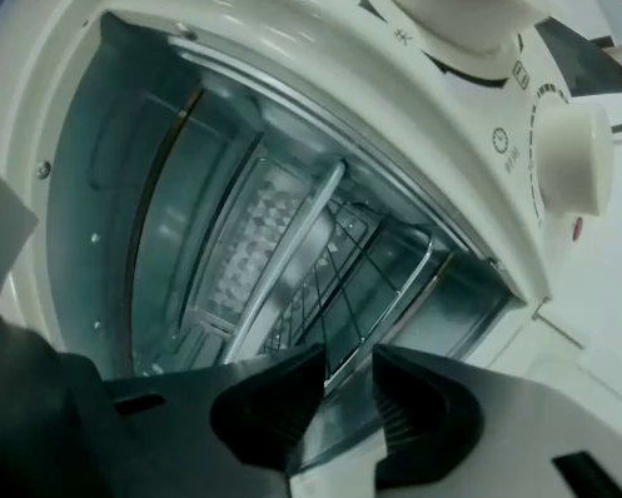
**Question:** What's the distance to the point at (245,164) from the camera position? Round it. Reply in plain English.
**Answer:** The depth of the point at (245,164) is 0.22 m.

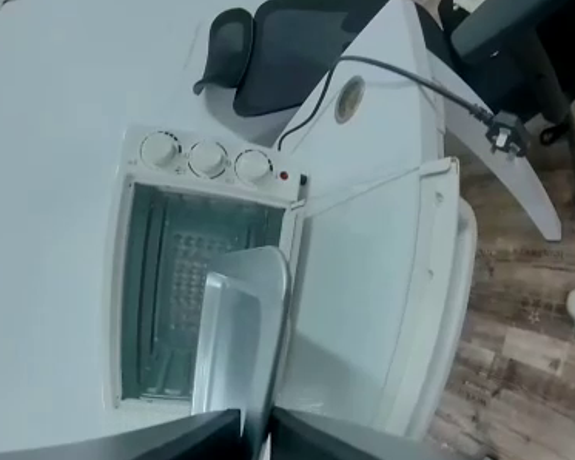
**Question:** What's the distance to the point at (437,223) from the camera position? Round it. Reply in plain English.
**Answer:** The depth of the point at (437,223) is 0.15 m.

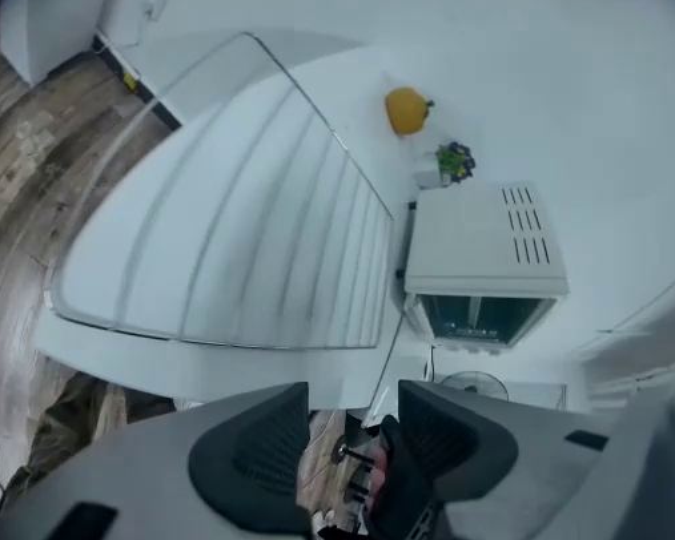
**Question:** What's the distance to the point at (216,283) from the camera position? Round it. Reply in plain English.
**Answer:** The depth of the point at (216,283) is 0.11 m.

